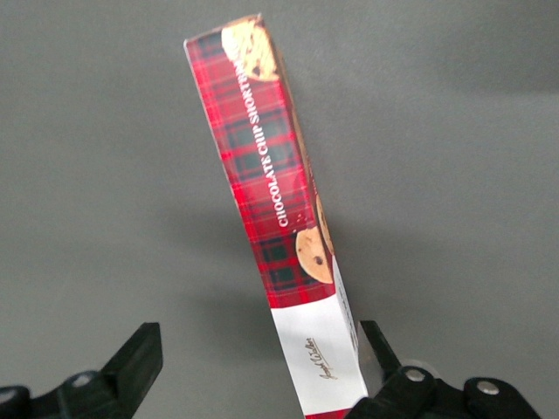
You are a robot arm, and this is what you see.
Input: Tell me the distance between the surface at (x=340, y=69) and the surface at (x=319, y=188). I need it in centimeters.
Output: 8.7
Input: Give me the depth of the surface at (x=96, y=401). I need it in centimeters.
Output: 9.3
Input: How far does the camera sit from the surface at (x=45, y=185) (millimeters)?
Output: 274
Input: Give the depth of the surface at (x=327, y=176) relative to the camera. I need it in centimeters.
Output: 25.6
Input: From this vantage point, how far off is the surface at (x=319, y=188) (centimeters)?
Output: 25.9
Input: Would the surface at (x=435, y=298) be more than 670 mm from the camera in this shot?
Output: Nope.
